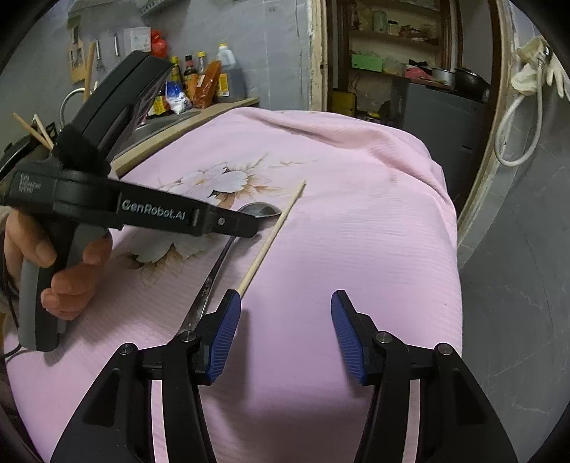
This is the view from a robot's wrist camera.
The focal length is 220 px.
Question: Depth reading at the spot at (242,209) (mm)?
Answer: 201 mm.

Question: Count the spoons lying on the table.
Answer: There is one spoon on the table.

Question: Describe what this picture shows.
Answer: A hand holds a black device over a pink-covered table with a spoon and a thin pale stick on it, with black gripper fingers in the foreground and a kitchen behind.

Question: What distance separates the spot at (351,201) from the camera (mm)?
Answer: 209 mm.

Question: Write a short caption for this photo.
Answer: Spoon and thin stick on a pink tablecloth

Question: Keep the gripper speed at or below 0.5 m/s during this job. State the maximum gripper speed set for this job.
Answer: 0.5 m/s

